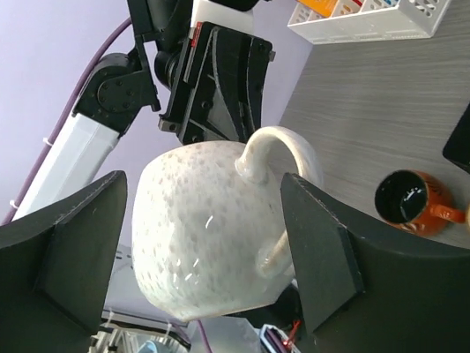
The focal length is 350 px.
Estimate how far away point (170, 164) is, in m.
0.182
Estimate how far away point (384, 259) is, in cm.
6.3
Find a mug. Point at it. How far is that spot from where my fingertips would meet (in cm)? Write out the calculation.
Where the fingertips would meet: pixel (202, 182), depth ≈ 14.9 cm
Mug: pixel (212, 256), depth ≈ 15.6 cm
Ahead = object depth - fingertip depth = 15.6 - 14.9 = 0.7 cm
Right of the fingertips ≈ 0.4 cm
Down from the fingertips ≈ 3.4 cm
Straight-line distance = sqrt(ahead^2 + right^2 + down^2) = sqrt(0.7^2 + 0.4^2 + 3.4^2) = 3.5 cm
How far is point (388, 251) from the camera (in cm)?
6.5
